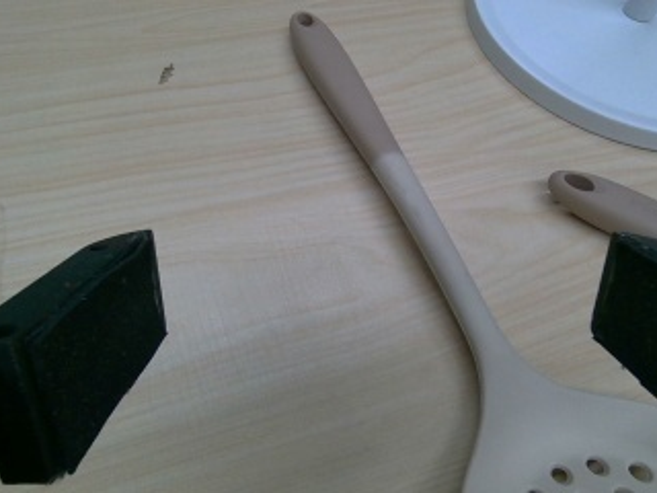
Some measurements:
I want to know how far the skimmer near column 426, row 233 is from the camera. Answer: about 18.4 centimeters
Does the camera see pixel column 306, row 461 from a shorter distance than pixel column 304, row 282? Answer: yep
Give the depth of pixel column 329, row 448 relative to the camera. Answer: about 15.8 centimeters
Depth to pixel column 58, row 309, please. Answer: about 6.6 centimeters
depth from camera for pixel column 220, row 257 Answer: about 19.3 centimeters
